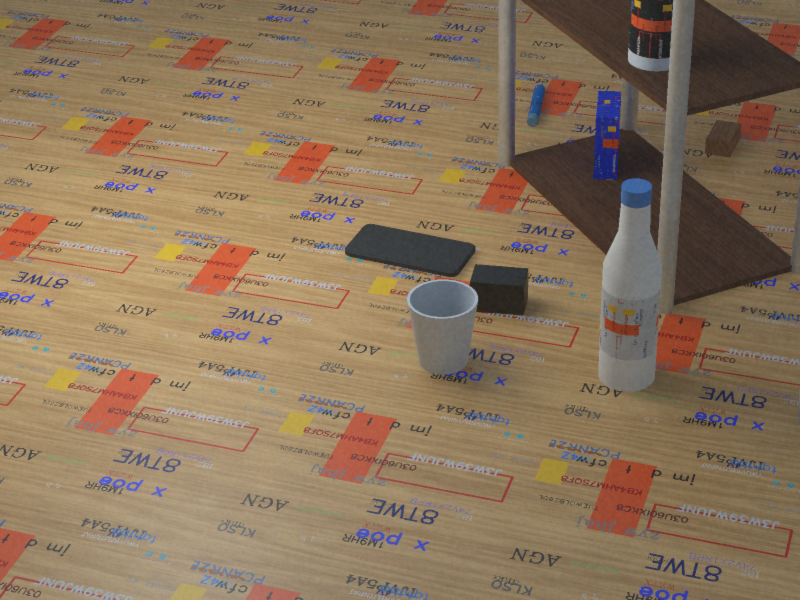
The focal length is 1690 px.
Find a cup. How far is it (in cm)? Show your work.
Pixel: (442, 324)
Endpoints: (442, 280), (442, 374)
Apparent span = 374 − 280 = 94 px
True span ≈ 10.2 cm
Distance from the camera = focal length × true span / apparent span = 1690 × 10.2 / 94 = 183.4 cm
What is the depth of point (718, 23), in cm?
195.2
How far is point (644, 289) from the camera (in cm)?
170.9
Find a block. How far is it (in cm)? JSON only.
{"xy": [723, 138], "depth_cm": 218.9}
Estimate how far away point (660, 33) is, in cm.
182.8
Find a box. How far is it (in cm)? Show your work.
Pixel: (500, 289)
Endpoints: (472, 287), (527, 292)
Apparent span = √((527 − 472)² + (292 − 287)²) = 55 px
True span ≈ 6.2 cm
Distance from the camera = focal length × true span / apparent span = 1690 × 6.2 / 55 = 190.5 cm
